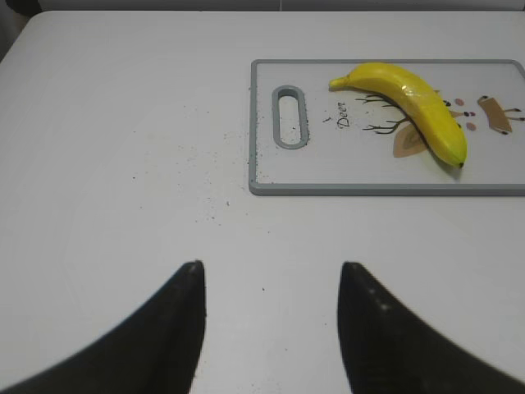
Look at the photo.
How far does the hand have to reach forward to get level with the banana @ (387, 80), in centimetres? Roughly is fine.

About 39cm, forward only.

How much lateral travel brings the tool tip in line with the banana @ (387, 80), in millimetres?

Just about 140mm to the right.

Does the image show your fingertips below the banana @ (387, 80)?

Yes.

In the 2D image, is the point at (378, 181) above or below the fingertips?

In the 2D image, the point at (378, 181) is above the fingertips.

